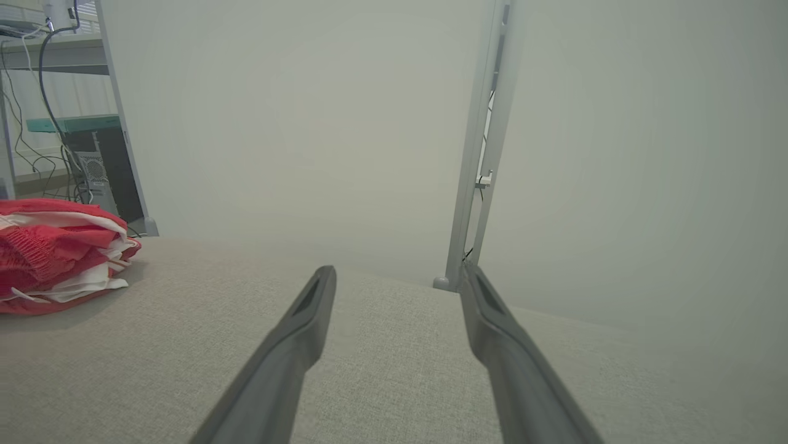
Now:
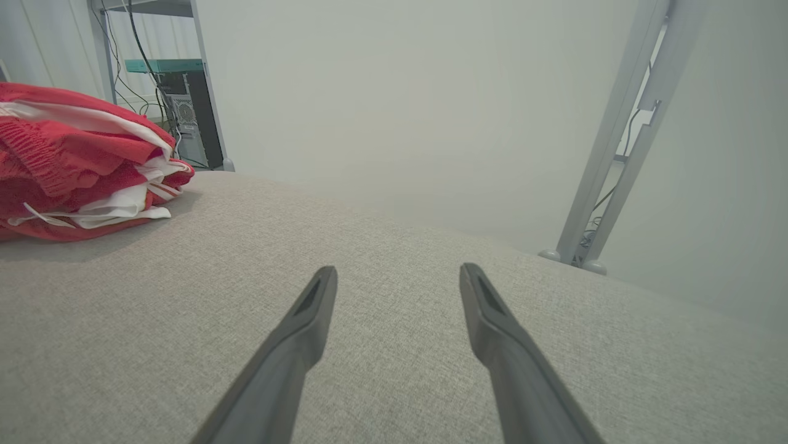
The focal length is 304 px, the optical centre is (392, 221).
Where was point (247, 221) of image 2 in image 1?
[194, 282]
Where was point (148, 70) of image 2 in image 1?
[55, 130]
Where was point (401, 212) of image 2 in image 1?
[323, 256]
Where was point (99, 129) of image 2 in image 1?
[71, 224]
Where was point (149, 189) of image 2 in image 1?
[108, 265]
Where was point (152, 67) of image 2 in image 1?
[60, 127]
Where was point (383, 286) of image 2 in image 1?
hidden
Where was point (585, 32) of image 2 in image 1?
[438, 126]
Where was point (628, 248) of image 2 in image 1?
[488, 269]
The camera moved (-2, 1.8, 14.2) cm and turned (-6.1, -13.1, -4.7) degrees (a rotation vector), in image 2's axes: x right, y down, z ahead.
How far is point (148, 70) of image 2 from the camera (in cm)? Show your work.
Match in image 1: (55, 130)
Lens distortion: too large to triangulate
Depth ≈ 103.4 cm
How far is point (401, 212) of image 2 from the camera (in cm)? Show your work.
Match in image 1: (323, 256)
Lens distortion: small
Corrected for the turn = (323, 256) rotated by (6.1, 13.1, 4.7) degrees = (393, 220)
Parallax in x = 393 − 401 = -8 px, too small to triangulate
Depth ≈ 66.7 cm
